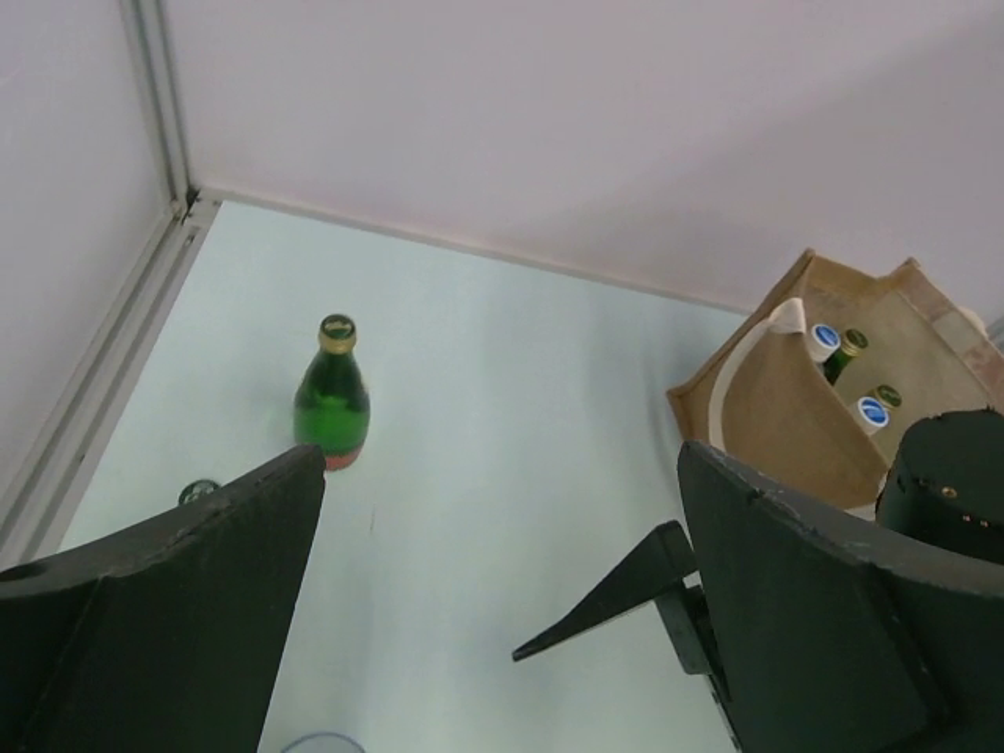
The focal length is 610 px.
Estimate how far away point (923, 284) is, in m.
0.59
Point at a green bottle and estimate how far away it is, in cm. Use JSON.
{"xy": [333, 399], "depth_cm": 49.7}
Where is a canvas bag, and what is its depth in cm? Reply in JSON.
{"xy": [761, 403], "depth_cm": 56.9}
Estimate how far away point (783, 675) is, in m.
0.09
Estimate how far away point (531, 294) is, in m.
0.79
